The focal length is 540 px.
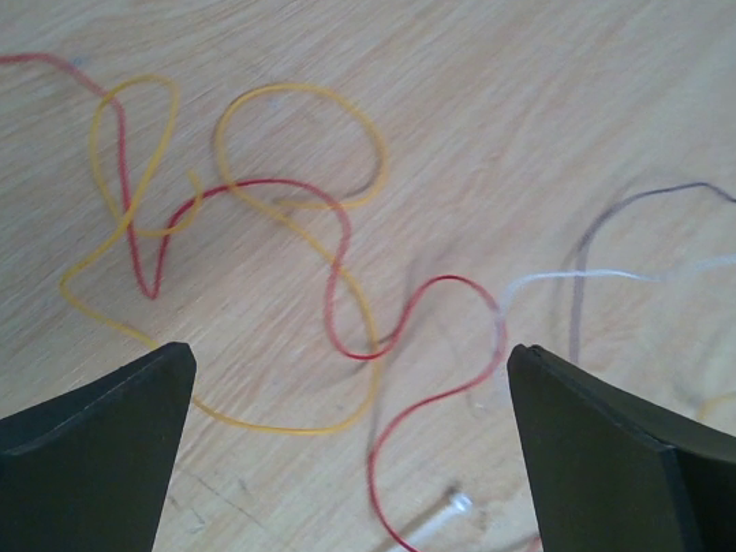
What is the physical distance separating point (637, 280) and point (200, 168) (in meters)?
0.256

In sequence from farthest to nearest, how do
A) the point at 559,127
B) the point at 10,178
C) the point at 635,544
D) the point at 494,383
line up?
the point at 559,127 → the point at 494,383 → the point at 10,178 → the point at 635,544

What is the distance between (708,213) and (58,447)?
1.289ft

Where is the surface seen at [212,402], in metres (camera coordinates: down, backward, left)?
(0.054, -0.226, 0.067)

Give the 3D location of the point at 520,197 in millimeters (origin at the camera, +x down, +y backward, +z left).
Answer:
(-44, -307, -86)

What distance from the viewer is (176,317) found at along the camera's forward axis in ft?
0.749

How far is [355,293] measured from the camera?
0.853 feet

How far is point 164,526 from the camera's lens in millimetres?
209

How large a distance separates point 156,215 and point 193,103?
0.058m

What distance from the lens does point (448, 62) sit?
31.0 cm

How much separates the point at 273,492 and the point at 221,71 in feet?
0.651

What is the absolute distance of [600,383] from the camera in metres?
0.111

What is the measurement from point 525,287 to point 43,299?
0.766 ft

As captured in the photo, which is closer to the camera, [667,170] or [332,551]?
[332,551]

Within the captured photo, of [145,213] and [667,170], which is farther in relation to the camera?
[667,170]

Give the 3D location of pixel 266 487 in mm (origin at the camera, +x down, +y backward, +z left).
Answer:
(91, -226, 44)

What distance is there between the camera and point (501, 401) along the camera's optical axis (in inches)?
10.82

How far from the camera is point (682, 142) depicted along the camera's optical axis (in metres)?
0.363

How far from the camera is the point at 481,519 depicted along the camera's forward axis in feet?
0.843

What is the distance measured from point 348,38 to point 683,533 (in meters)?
0.277

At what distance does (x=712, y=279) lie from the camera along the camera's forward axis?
346 mm

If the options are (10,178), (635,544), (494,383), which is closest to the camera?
(635,544)

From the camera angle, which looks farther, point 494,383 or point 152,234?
point 494,383
